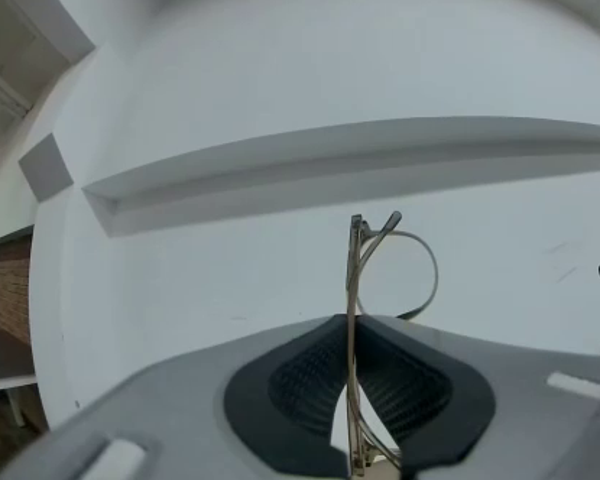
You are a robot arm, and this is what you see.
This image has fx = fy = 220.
what is distance of point (180, 104) to the camera
a: 0.34 metres b: 0.62 metres c: 1.11 metres
b
Point (247, 156) is how far from the camera?
a: 1.79 metres b: 1.06 metres c: 0.62 metres
c
Any idea how far point (454, 138) is from point (245, 278)?
a: 1.23 metres b: 0.79 metres c: 0.32 metres d: 0.51 metres
b
